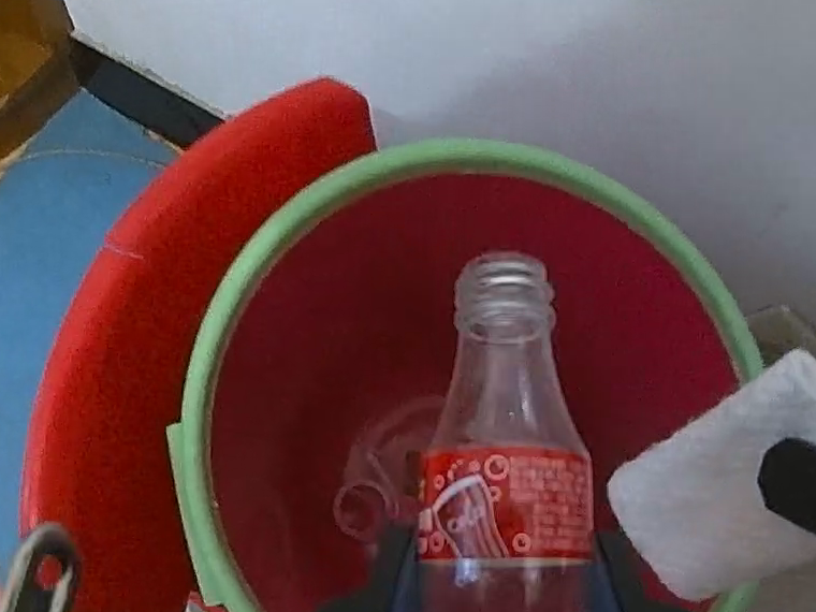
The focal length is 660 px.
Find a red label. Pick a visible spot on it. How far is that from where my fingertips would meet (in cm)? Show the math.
Where the fingertips would meet: pixel (496, 550), depth ≈ 13.1 cm
Red label: pixel (498, 499), depth ≈ 10.8 cm
Ahead = object depth - fingertip depth = 10.8 - 13.1 = -2.3 cm
Right of the fingertips ≈ 0.0 cm
Down from the fingertips ≈ -1.5 cm
Distance = sqrt(ahead^2 + right^2 + down^2) = sqrt((-2.3)^2 + 0.0^2 + (-1.5)^2) = 2.7 cm
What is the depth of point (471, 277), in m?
0.13
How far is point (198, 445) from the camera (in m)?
0.23
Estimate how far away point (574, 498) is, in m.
0.11
